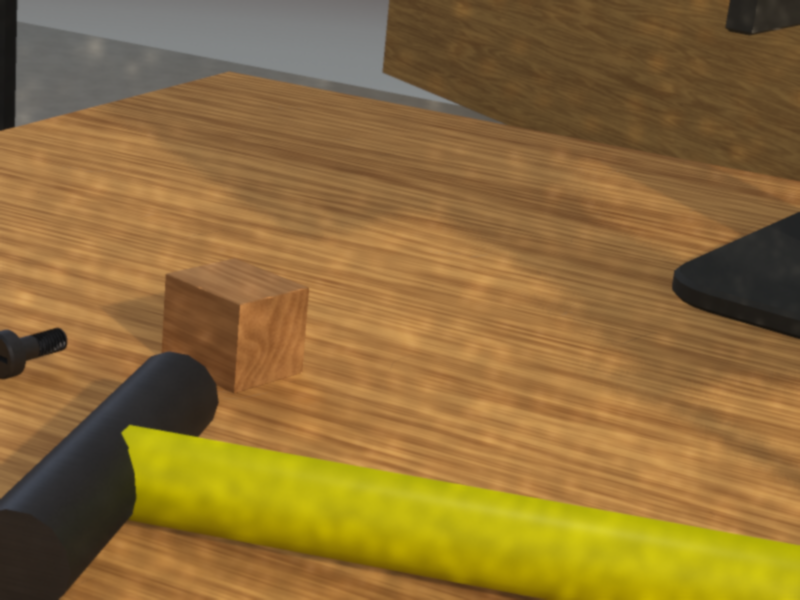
depth from camera for the surface at (191, 328)
Tell me briefly.
Answer:
Approximately 52.0 centimetres.
The bolt located at (27, 349) is how far from the camera? Tell me briefly.
Answer:
Depth: 50.7 centimetres.
Kindly provide the distance between the block located at (236, 322) and the bolt located at (27, 349). Tell me briefly.
Answer:
About 6.7 centimetres.
